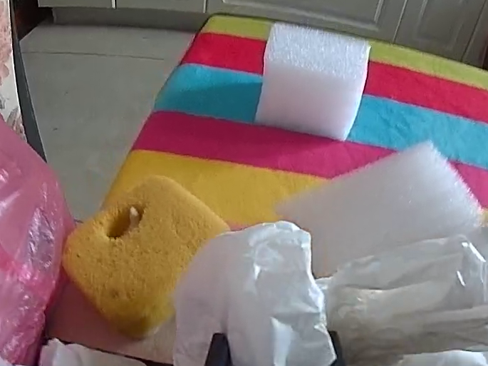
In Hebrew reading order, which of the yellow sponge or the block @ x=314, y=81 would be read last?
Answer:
the yellow sponge
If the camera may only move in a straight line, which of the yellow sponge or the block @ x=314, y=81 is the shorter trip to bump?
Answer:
the yellow sponge
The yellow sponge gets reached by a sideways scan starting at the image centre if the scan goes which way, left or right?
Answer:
left
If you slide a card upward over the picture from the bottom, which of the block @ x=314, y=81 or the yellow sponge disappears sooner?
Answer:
the yellow sponge
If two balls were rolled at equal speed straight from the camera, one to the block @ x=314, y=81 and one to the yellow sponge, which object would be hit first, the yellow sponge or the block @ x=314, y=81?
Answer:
the yellow sponge
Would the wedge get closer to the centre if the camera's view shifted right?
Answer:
yes
